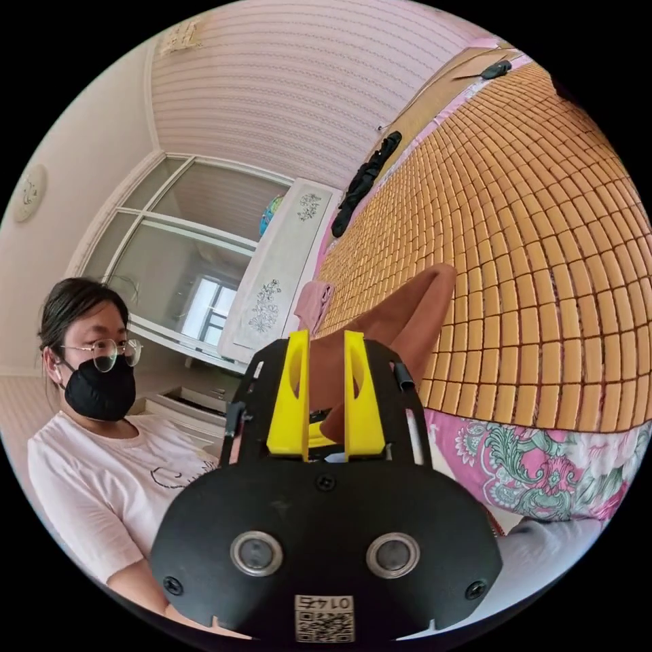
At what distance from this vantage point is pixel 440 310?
23.9cm

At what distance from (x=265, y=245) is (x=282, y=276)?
31.8 cm

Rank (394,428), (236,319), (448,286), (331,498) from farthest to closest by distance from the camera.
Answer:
(236,319) → (448,286) → (394,428) → (331,498)

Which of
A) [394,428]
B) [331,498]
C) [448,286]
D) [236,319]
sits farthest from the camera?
[236,319]

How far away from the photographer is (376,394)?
0.251 ft

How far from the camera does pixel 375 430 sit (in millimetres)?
64

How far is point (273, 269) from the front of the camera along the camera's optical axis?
1.39m

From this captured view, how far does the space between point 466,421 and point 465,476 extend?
0.210ft

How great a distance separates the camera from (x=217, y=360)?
1.27m

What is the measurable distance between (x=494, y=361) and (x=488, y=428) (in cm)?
7.2

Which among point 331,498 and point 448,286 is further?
point 448,286

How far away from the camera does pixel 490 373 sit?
0.530ft

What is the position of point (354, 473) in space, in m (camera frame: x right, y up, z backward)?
(0.008, -0.040, -0.046)

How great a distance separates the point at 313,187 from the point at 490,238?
1985 millimetres

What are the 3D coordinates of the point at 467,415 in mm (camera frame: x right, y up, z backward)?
(157, -93, -170)

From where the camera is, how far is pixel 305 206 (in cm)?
155.0

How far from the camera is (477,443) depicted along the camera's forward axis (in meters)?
0.15

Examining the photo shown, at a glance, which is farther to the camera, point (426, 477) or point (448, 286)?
point (448, 286)

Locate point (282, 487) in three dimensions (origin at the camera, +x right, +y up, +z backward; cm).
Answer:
(-1.3, -4.3, -4.2)

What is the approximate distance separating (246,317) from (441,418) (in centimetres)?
132.1

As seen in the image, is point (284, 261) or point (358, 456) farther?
point (284, 261)

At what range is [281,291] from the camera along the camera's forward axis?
137.6 cm
